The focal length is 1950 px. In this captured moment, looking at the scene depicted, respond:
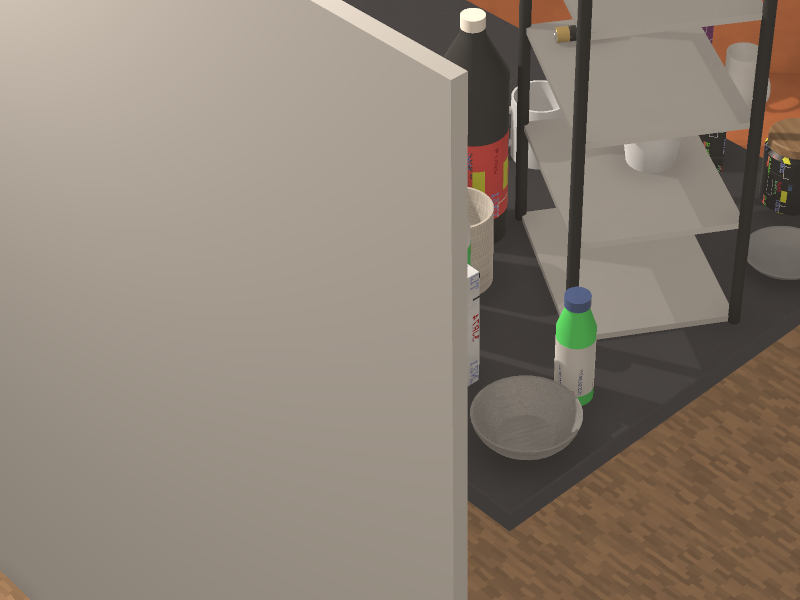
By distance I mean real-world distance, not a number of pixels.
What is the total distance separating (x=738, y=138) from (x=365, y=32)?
6.330 ft

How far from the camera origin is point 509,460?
2.137 m

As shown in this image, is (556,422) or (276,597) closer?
(556,422)

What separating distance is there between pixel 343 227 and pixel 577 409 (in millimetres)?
412

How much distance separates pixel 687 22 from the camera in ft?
6.659

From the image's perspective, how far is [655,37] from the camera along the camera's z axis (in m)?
2.265

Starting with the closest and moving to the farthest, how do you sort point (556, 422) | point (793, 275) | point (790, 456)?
point (556, 422)
point (793, 275)
point (790, 456)

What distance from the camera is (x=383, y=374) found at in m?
1.954

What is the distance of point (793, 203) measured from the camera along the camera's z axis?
96.26 inches

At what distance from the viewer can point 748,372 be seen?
3.528 m

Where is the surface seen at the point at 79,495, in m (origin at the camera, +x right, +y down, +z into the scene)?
(-0.454, 0.277, 2.760)

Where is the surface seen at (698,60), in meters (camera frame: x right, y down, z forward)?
(0.341, -0.273, 2.225)

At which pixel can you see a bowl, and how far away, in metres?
(526, 417), 2.183 metres

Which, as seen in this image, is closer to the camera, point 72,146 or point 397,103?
point 397,103

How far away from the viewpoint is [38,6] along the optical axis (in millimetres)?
2160

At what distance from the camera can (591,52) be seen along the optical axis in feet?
7.360

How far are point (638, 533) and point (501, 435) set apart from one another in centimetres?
112.8

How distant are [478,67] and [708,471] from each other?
50.41 inches
